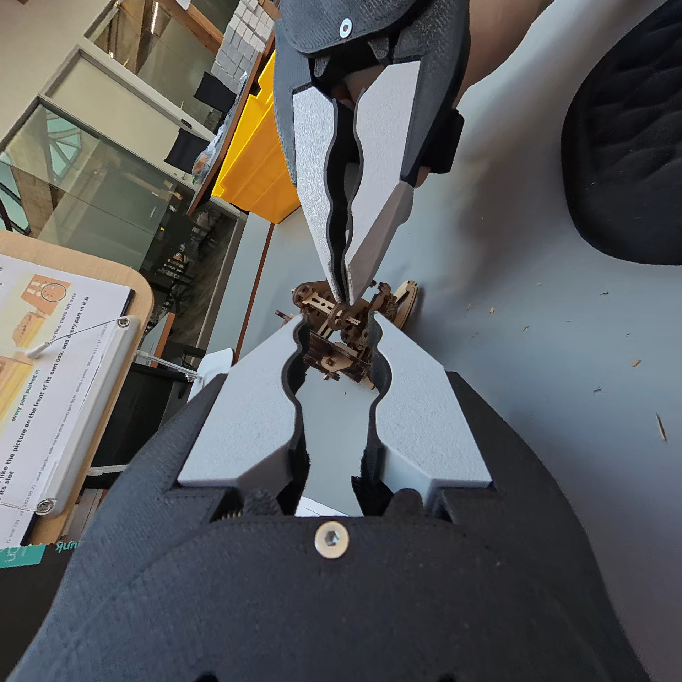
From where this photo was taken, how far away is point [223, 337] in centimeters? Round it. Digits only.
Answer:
50
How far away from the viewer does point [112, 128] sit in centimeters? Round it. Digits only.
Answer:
373
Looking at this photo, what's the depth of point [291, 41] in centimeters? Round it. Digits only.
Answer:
13
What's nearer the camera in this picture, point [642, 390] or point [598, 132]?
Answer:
point [642, 390]
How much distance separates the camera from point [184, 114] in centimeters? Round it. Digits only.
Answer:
431
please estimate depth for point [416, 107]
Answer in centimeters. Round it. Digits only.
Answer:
11
